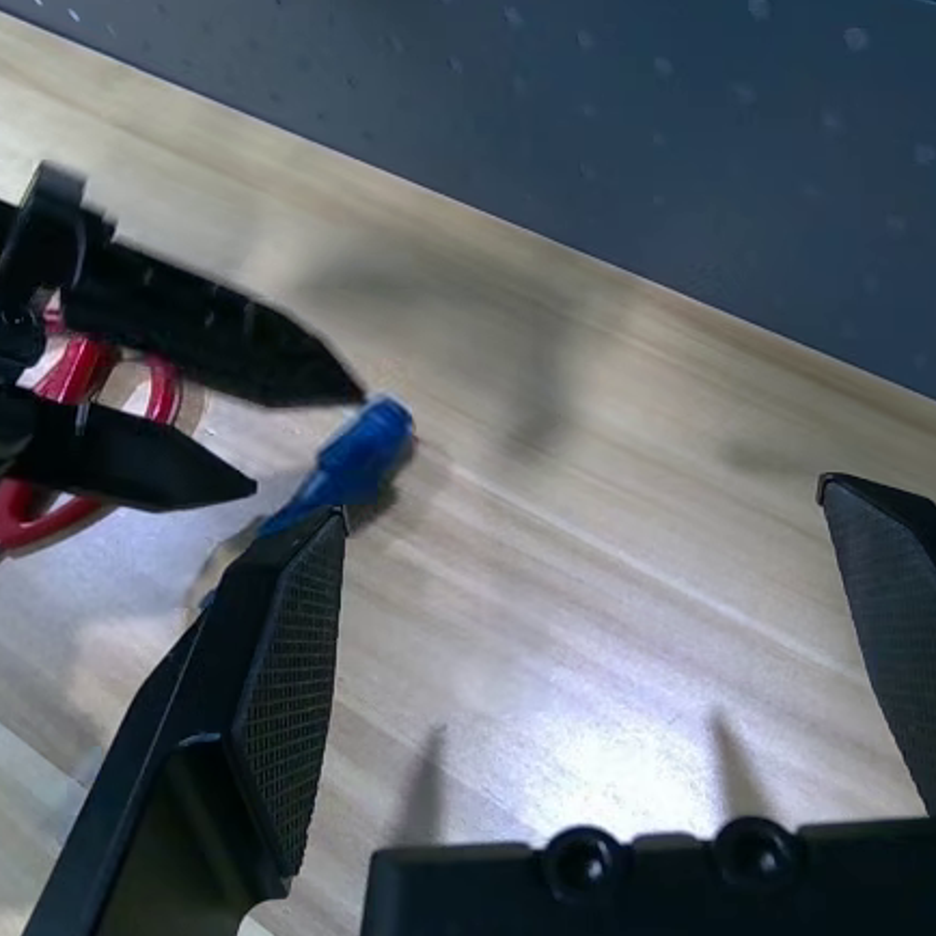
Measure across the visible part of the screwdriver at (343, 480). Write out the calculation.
True span ≈ 2.0 cm
Edges: (318, 460), (372, 503)
Span in pixels = √((372 − 318)² + (503 − 460)²) = 69 px
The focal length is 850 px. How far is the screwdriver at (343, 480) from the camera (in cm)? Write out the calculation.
Distance = focal length × true span / span in pixels = 850 × 2.0 / 69 = 24.6 cm
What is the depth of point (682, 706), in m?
0.21
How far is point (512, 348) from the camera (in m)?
0.27
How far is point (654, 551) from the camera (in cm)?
23.1
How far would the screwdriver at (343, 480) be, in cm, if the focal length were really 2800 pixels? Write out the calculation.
Distance = focal length × true span / span in pixels = 2800 × 2.0 / 69 = 81.2 cm
